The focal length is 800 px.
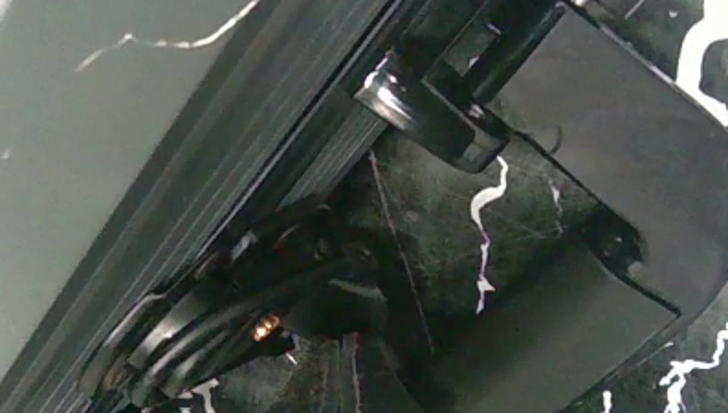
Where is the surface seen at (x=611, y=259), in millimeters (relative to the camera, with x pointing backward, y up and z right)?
(-123, -8, 38)

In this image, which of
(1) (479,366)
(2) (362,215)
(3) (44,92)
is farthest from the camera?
(2) (362,215)

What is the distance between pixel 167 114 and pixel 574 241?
80 millimetres

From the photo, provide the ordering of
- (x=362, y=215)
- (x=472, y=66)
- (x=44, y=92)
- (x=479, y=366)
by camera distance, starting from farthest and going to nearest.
(x=362, y=215) > (x=479, y=366) > (x=472, y=66) > (x=44, y=92)

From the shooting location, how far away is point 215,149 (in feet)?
0.256

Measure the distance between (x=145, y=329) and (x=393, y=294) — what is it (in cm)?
6.1

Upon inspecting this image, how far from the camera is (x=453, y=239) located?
15.5 centimetres

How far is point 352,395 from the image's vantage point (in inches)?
4.20

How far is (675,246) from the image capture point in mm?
119

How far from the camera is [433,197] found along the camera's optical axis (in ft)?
0.506

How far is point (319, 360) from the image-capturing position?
0.124 m

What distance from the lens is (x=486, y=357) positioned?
13.5 centimetres

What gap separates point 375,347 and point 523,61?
54 mm

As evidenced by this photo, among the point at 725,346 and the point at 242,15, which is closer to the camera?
the point at 242,15

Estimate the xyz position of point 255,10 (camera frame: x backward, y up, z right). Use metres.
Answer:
(-0.062, 0.015, -0.008)

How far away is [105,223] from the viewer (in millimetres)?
70

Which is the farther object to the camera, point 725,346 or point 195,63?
point 725,346

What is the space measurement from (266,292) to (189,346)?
16 mm

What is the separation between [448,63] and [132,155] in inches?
1.93

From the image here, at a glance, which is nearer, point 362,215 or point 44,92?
point 44,92

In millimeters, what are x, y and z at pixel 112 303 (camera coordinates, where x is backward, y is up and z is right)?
(-88, -11, -28)

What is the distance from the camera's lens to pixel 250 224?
0.376 ft

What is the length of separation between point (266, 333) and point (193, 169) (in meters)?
0.058
